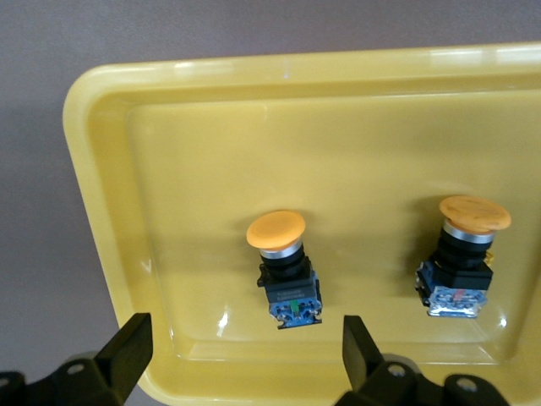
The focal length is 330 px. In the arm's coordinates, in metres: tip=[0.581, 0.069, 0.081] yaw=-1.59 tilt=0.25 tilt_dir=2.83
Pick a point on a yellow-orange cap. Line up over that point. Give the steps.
Yellow-orange cap: pixel (276, 230)
Spot straight below the gripper: (261, 265)
Error right in the picture ~ 0.010 m
Error up in the picture ~ 0.024 m
Picture right, in the arm's axes = (cos(yaw), sin(yaw)) = (cos(-1.59), sin(-1.59)) = (-0.019, -1.000)
Picture up, in the arm's axes = (-sin(yaw), cos(yaw)) = (1.000, -0.019)
Move = error right * picture right + error up * picture up = 0.010 * (-0.019, -1.000) + 0.024 * (1.000, -0.019) = (0.024, -0.010) m
Goal = tip + move = (0.581, 0.069) + (0.024, -0.010) = (0.605, 0.059) m
Length of the move = sqrt(0.024**2 + (-0.010)**2) = 0.026 m
Lined up already (within 0.02 m)? 0.026 >= 0.02, so no
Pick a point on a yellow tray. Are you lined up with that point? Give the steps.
Yellow tray: pixel (353, 139)
Spot straight below the gripper: (261, 265)
Error right in the picture ~ 0.059 m
Error up in the picture ~ 0.078 m
Picture right, in the arm's axes = (cos(yaw), sin(yaw)) = (cos(-1.59), sin(-1.59)) = (-0.019, -1.000)
Picture up, in the arm's axes = (-sin(yaw), cos(yaw)) = (1.000, -0.019)
Move = error right * picture right + error up * picture up = 0.059 * (-0.019, -1.000) + 0.078 * (1.000, -0.019) = (0.077, -0.060) m
Goal = tip + move = (0.581, 0.069) + (0.077, -0.060) = (0.658, 0.009) m
Length of the move = sqrt(0.077**2 + (-0.060)**2) = 0.098 m
Lined up (within 0.02 m)? 0.098 >= 0.02, so no
